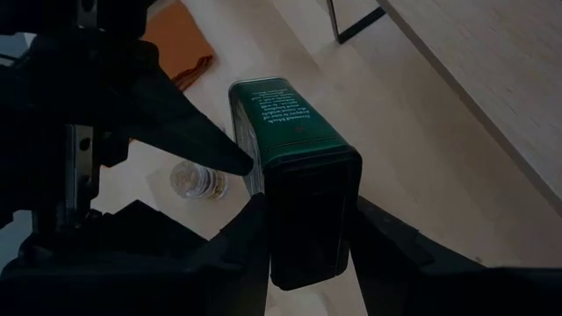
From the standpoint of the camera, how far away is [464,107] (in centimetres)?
27.2

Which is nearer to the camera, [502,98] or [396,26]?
[502,98]

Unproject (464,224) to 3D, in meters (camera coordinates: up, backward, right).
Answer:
(-0.059, -0.256, 0.164)

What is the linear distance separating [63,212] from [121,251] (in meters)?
0.038

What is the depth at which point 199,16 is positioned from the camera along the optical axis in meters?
0.388

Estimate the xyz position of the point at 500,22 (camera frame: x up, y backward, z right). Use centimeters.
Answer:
(6.8, -14.0, 10.8)

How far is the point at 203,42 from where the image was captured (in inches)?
14.26

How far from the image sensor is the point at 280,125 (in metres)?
0.099

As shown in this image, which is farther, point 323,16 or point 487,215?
point 323,16

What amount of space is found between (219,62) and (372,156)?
22.4cm

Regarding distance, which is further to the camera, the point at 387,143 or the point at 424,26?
the point at 387,143

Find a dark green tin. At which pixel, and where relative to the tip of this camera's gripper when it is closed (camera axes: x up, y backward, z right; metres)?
(290, 150), offset (0.021, 0.024, -0.009)

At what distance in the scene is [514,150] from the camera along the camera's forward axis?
0.130m

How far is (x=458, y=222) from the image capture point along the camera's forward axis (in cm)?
25.7

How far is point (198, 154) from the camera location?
11.0 cm

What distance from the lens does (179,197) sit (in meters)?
0.350

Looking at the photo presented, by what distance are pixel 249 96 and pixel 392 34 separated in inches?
9.72

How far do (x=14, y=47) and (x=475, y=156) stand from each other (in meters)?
0.678
